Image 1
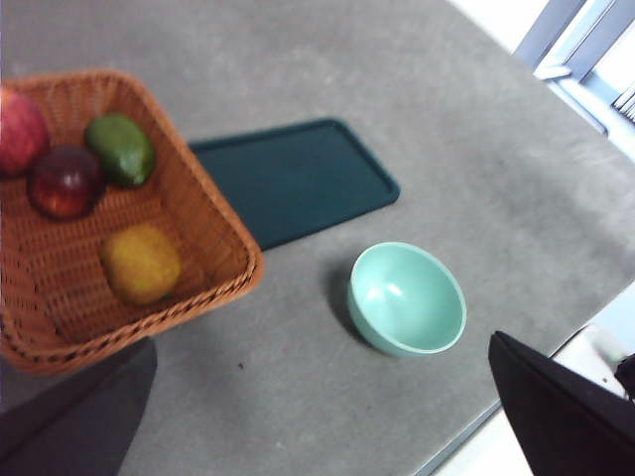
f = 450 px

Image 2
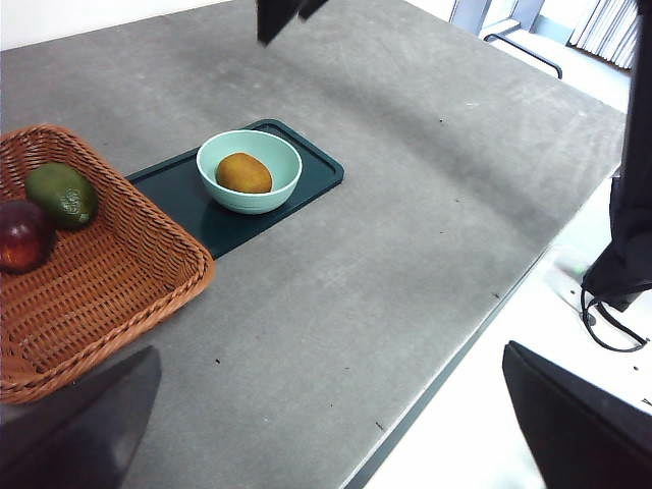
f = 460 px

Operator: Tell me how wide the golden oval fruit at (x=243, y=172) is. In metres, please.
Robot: 0.062
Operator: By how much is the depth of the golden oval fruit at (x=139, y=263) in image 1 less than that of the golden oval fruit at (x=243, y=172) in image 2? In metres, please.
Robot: 0.175
